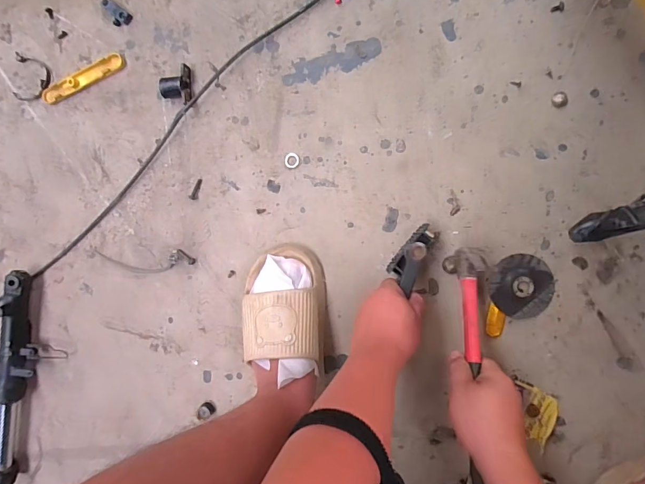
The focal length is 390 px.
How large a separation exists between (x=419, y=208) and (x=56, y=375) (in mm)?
661

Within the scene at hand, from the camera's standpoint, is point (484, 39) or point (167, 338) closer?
point (484, 39)

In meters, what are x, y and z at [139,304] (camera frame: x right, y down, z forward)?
(-0.297, 0.100, 0.647)

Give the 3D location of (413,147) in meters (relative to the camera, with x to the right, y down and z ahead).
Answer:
(0.131, -0.136, 0.559)

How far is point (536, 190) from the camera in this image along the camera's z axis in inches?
21.18

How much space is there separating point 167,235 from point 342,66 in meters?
0.38

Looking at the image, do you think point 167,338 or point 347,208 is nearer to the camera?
point 347,208

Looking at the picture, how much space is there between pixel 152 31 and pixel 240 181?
27.7 cm

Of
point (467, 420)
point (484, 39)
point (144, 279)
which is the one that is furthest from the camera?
point (144, 279)

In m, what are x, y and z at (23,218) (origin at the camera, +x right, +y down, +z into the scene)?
(-0.504, -0.041, 0.671)

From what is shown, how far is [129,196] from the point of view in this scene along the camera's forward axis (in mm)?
634

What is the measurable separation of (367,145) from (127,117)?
15.32 inches

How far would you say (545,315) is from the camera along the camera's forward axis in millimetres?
553

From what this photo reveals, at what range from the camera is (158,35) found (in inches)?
24.02

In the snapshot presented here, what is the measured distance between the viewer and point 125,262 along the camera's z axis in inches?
25.51

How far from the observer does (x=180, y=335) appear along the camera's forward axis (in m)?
0.65

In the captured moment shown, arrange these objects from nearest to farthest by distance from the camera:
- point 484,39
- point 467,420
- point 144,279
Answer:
1. point 467,420
2. point 484,39
3. point 144,279

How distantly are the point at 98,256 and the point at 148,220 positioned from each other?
107 mm

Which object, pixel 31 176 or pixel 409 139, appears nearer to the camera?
pixel 409 139

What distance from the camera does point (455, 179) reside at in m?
0.55

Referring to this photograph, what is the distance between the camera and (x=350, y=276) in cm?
59.0

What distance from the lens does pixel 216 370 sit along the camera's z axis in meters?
0.64

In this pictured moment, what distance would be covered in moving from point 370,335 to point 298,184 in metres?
0.27
